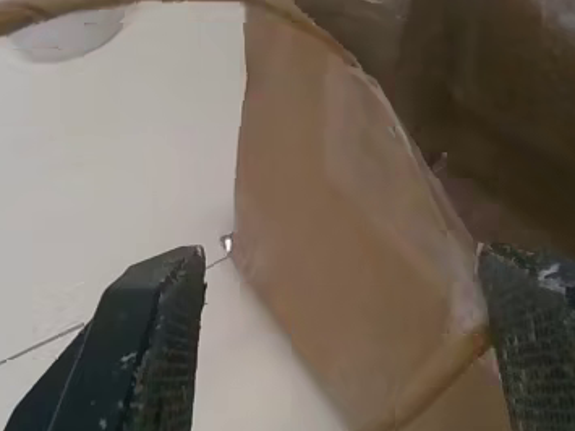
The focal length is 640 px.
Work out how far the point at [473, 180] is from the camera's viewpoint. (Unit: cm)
27.0 cm
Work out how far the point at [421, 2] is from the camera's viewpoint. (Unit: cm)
21.5 cm
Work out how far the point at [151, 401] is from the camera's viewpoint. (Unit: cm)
6.8 cm
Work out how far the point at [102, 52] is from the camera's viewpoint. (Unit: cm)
43.7 cm
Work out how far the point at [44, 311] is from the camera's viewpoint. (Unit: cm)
27.9 cm
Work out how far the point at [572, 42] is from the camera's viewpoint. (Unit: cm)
18.3 cm
